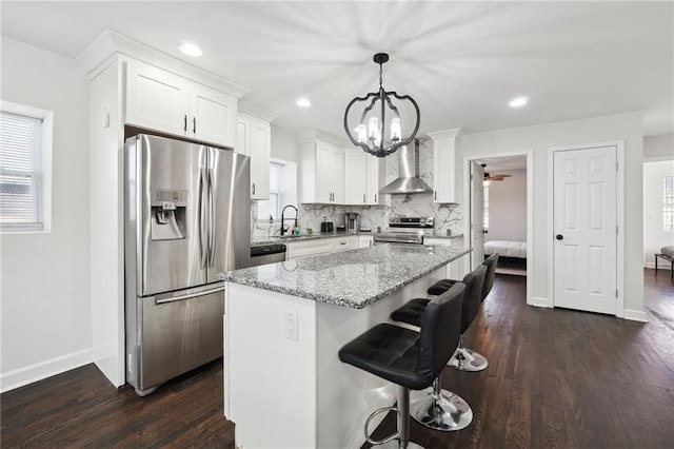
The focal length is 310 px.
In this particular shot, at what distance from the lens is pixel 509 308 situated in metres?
4.20

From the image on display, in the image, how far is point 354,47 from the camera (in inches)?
90.5

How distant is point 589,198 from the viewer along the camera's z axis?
13.1 ft

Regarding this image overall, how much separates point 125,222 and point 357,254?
5.82 feet

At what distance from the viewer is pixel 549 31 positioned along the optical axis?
6.95ft

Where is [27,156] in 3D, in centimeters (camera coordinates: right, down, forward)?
(-241, -53, 242)

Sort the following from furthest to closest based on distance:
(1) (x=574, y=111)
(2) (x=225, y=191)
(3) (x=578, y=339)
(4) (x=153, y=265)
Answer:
(1) (x=574, y=111)
(3) (x=578, y=339)
(2) (x=225, y=191)
(4) (x=153, y=265)

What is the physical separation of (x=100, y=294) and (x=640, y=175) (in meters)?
5.79

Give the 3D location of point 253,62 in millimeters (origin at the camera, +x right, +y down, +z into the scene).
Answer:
(-692, -1337, 2562)

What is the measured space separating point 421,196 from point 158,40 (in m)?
4.10

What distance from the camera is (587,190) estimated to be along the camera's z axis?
4.00 m

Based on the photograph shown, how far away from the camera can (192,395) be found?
219cm

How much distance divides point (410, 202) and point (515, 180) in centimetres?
491

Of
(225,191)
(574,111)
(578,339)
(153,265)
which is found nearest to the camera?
(153,265)

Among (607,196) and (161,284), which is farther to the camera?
(607,196)

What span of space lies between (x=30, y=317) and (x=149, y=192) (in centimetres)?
138

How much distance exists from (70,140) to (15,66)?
0.56 meters

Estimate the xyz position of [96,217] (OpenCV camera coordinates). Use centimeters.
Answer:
(-198, -6, 255)

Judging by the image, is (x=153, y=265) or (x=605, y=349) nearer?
(x=153, y=265)

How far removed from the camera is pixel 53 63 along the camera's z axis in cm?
244

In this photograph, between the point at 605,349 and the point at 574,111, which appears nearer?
the point at 605,349

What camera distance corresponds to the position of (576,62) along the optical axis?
257cm

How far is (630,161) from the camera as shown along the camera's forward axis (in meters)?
3.76
